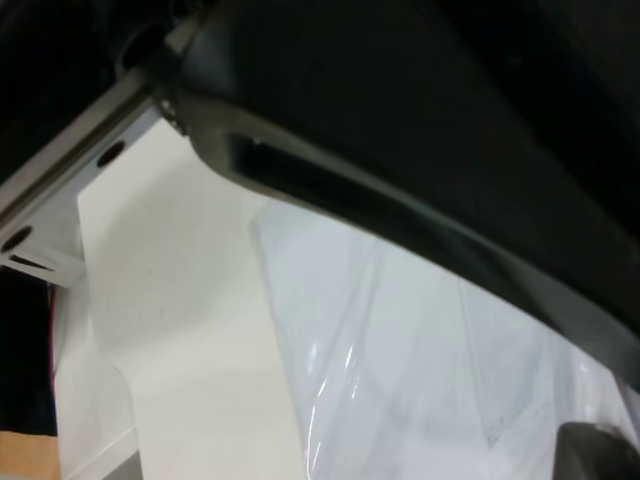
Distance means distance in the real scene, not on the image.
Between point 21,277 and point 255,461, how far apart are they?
2.643 feet

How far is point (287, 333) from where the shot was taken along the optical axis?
359 mm

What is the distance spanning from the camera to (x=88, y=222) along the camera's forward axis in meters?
0.537

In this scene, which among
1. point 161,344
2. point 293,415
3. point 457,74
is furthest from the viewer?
point 161,344

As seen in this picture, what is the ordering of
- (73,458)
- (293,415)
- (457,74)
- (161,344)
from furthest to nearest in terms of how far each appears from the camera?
(73,458)
(161,344)
(293,415)
(457,74)

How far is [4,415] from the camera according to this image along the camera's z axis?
985 mm

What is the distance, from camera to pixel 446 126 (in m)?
0.082

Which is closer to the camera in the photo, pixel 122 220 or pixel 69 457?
pixel 122 220

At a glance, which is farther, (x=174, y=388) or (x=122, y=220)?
(x=122, y=220)

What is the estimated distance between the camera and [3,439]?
3.950ft

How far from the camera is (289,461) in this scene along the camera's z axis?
33.8cm

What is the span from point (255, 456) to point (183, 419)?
6.0cm

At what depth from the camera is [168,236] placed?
46.5 centimetres

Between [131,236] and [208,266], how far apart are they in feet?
0.294

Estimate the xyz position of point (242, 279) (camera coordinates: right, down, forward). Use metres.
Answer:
(-0.040, 0.021, 0.403)

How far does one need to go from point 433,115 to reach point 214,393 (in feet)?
1.064

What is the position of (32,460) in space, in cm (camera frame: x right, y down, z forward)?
(-42.2, 32.4, 114.1)

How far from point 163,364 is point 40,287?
2.365 ft

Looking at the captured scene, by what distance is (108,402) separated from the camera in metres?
0.906

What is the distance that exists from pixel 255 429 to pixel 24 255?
0.757 m

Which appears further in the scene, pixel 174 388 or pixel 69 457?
pixel 69 457

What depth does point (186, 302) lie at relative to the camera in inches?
16.89

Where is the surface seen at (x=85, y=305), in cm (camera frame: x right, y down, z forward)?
(-30.7, 8.6, 101.8)
